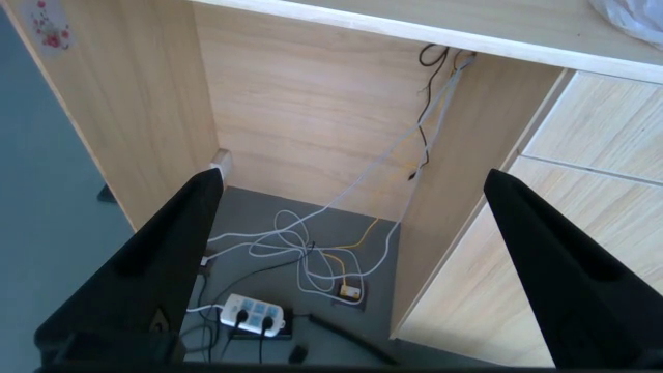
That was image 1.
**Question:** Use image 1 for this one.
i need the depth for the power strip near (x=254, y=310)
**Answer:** 105.6 centimetres

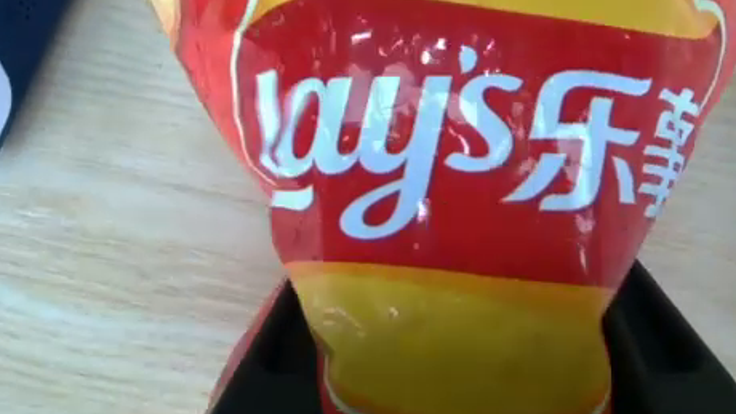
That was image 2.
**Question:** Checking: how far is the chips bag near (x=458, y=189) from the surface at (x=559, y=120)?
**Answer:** 1.5 centimetres

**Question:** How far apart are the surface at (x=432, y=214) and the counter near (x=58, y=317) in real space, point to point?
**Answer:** 20.1 centimetres

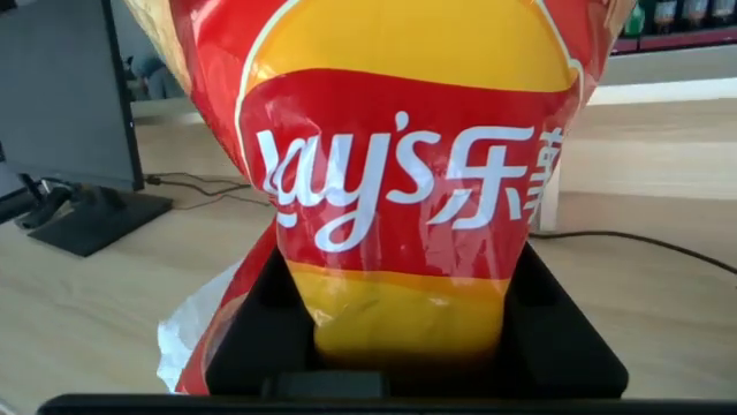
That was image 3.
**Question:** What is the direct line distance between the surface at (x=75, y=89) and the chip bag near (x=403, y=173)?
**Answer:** 71.1 centimetres

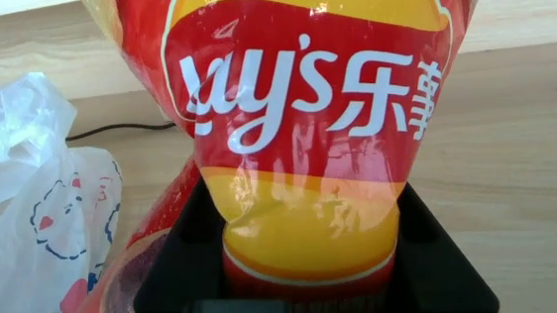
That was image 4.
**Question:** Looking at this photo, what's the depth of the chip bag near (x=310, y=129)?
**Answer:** 6.2 centimetres

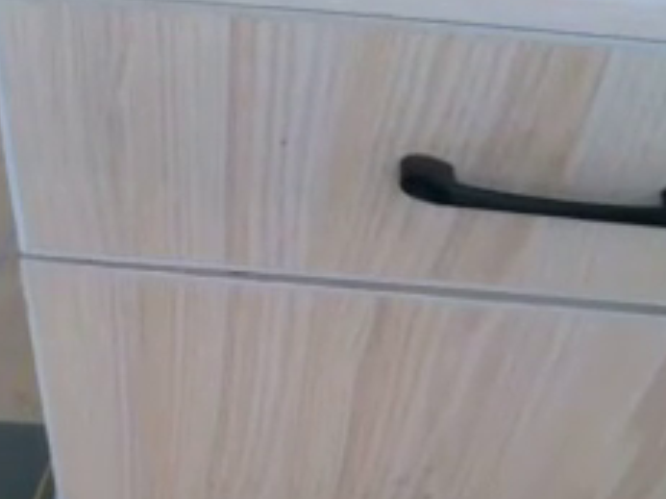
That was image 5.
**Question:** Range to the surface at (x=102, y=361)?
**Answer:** 46.7 centimetres

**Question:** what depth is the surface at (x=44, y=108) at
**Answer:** 36.2 centimetres

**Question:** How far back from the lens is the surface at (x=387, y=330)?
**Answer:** 45.4 centimetres

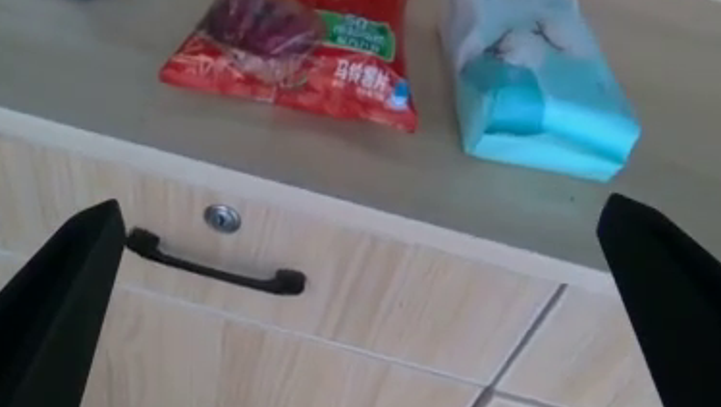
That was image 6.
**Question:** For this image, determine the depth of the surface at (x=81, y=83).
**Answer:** 43.2 centimetres

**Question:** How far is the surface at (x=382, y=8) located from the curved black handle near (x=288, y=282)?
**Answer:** 20.5 centimetres

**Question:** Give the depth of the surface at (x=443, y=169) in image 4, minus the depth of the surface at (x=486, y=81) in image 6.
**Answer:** -15.0 centimetres

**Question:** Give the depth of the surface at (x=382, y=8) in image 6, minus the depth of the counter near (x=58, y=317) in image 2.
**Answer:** 24.3 centimetres

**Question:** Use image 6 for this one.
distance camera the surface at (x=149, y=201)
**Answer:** 42.1 centimetres

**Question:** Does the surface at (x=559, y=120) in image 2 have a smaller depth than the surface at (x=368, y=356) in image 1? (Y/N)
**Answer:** Y

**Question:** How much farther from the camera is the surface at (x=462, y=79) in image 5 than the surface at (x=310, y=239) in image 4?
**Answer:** 29.7 centimetres

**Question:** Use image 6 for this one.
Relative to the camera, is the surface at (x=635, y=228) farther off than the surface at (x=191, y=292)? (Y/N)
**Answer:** N

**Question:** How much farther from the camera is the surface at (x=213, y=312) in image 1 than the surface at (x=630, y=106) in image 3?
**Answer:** 66.1 centimetres

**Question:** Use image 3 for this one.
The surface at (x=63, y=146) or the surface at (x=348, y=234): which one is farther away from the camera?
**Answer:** the surface at (x=63, y=146)

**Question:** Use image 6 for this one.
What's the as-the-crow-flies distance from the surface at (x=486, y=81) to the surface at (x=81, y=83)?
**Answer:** 27.9 centimetres

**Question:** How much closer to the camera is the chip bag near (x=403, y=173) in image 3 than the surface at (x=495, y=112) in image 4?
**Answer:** 27.9 centimetres

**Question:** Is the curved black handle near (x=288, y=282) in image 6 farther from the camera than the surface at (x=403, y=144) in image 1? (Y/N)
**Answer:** N

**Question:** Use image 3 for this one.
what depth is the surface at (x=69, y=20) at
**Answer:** 53.1 centimetres

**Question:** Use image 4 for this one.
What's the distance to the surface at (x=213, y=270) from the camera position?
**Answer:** 7.3 centimetres

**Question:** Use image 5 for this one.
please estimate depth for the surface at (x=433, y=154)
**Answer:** 38.5 centimetres

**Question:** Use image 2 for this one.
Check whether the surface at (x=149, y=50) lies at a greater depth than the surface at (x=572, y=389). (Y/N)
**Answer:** Y

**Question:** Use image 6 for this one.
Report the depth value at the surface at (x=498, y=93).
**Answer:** 42.8 centimetres

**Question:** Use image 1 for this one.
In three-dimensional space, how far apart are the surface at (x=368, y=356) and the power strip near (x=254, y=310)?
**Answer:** 38.0 centimetres

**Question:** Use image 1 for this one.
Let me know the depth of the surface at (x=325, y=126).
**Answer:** 110.8 centimetres

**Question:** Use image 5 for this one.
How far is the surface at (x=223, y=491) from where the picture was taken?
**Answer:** 54.9 centimetres

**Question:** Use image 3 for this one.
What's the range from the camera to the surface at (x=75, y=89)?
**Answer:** 57.6 centimetres

